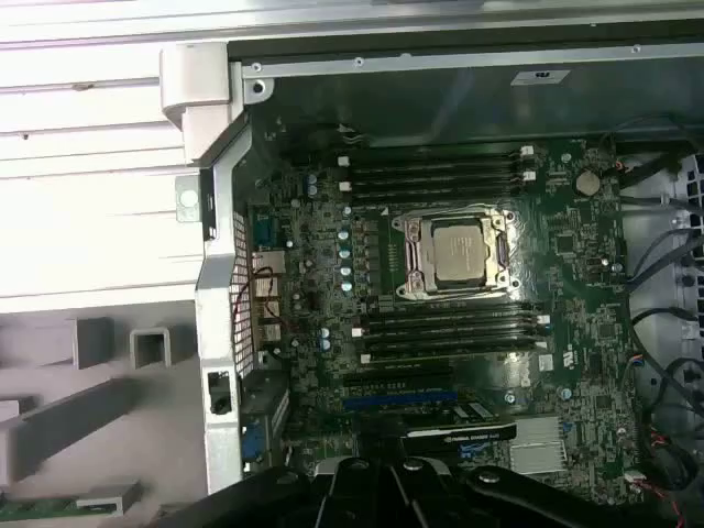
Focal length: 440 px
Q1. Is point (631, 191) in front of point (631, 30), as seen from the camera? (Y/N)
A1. N

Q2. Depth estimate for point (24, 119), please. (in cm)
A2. 37.4 cm

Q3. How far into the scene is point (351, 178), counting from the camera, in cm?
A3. 35.4 cm

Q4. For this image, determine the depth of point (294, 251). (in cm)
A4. 35.7 cm

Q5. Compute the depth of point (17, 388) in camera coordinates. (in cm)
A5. 35.8 cm

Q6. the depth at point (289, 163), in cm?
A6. 35.9 cm

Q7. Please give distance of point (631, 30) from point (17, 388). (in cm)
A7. 49.2 cm

